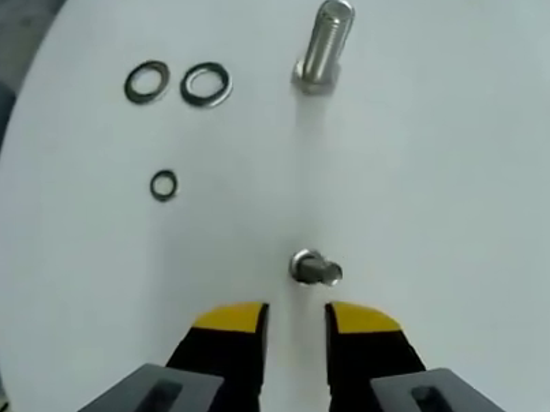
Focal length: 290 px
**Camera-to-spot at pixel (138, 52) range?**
177 mm

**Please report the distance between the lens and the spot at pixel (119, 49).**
177 mm

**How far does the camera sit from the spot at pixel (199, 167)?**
166 mm

